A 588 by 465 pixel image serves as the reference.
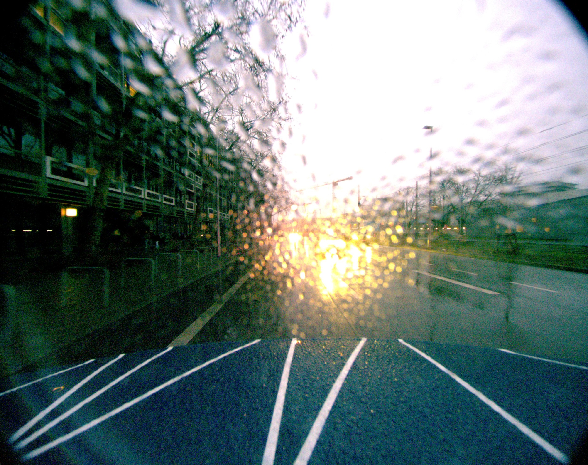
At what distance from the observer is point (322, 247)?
563 inches

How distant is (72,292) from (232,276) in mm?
4551

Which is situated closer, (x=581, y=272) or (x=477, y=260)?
(x=581, y=272)

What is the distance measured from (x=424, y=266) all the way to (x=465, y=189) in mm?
60707

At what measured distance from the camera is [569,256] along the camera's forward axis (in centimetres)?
992

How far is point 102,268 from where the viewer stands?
8.26 m

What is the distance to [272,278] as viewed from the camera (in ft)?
25.0

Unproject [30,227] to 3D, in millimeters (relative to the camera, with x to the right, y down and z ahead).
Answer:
(-21077, -551, 16468)

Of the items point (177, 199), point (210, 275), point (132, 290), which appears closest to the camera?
point (132, 290)

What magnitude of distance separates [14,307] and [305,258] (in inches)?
421

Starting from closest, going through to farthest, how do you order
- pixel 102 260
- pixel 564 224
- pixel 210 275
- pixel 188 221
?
pixel 210 275, pixel 102 260, pixel 188 221, pixel 564 224

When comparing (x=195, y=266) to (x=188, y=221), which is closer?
(x=195, y=266)

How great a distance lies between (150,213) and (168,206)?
10.2 ft

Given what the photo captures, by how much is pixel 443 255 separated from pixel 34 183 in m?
22.7

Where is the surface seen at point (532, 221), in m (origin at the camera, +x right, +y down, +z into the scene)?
(41.35, -2.37, 36.05)

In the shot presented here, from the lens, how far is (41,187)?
10.6 metres

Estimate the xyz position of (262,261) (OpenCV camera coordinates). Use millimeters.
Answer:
(-1964, 1595, 12393)

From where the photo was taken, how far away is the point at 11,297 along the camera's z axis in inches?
209

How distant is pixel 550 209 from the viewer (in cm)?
3329

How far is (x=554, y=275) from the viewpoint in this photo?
6.86 meters

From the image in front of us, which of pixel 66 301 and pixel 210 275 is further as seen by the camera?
pixel 210 275

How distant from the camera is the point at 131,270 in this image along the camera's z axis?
9468mm

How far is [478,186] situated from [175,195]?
75.3 meters
